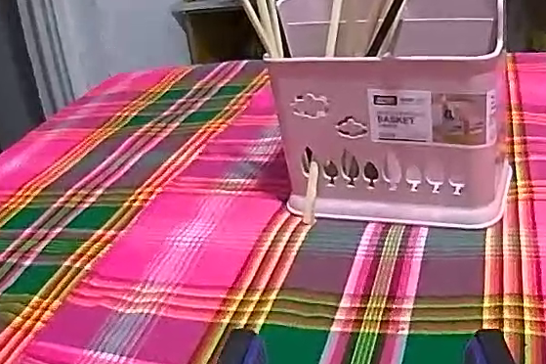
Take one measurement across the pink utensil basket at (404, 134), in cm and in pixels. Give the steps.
Physical span ≈ 14.3 cm
Edges: (275, 106), (506, 102)
Apparent span = √((506 - 275)² + (106 - 102)²) = 231 px
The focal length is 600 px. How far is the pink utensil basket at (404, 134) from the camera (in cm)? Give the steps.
Distance from the camera = focal length · physical span / apparent span = 600 · 14.3 / 231 = 37.1 cm
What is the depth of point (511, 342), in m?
0.28
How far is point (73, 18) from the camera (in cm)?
122.2
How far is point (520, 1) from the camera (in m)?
1.51
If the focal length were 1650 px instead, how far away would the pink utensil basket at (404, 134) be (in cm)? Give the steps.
Distance from the camera = focal length · physical span / apparent span = 1650 · 14.3 / 231 = 102.1 cm
